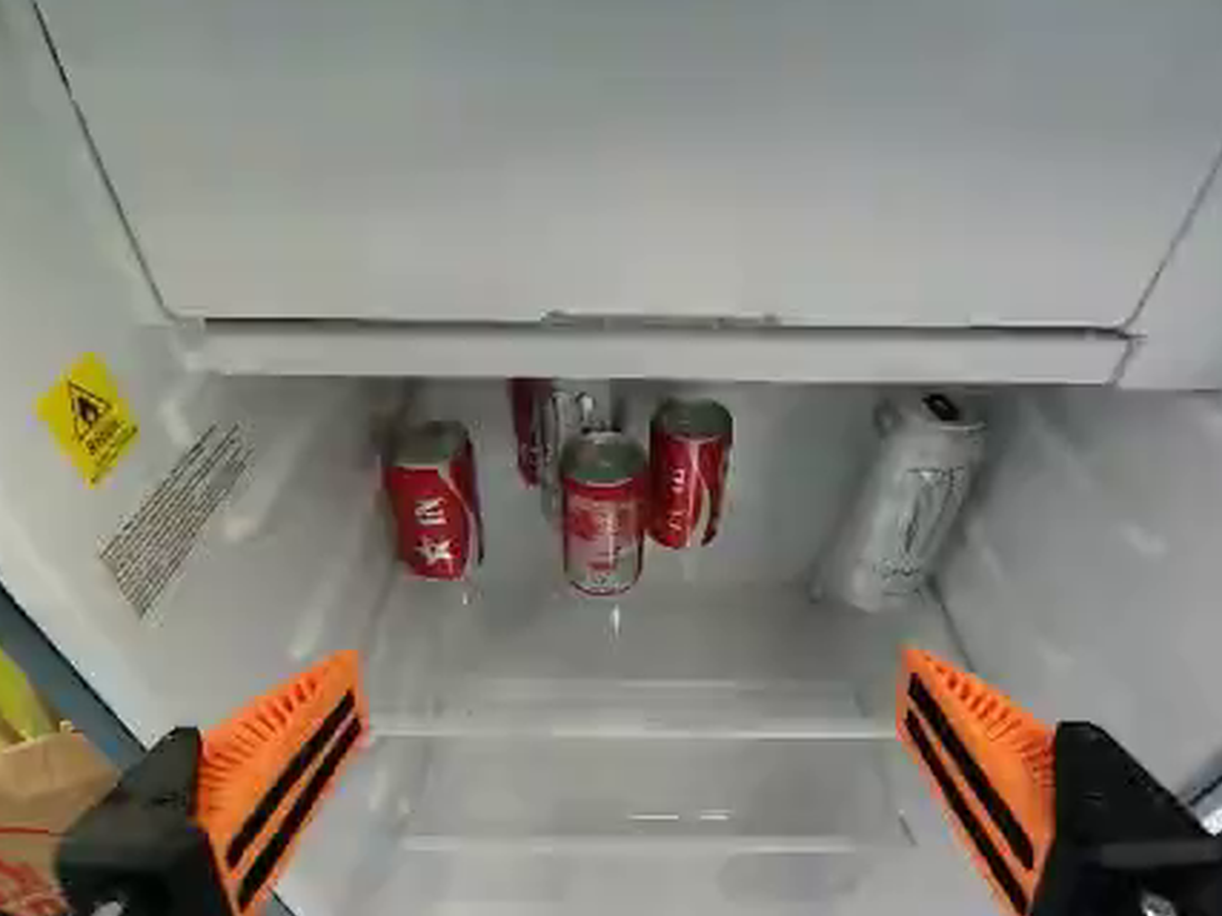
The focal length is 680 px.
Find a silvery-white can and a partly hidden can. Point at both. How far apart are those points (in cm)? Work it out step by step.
Silvery-white can: pixel (911, 499), depth ≈ 40.4 cm
Partly hidden can: pixel (533, 427), depth ≈ 48.6 cm
Offset across the image ≈ 24.0 cm
Depth offset = 48.6 − 40.4 = 8.2 cm
Straight-line distance = √(offset across the image² + depth offset²) = √(24.0² + 8.2²) = 25.4 cm
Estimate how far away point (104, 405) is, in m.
0.213
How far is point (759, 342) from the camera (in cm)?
24.1
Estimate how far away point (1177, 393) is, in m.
0.277
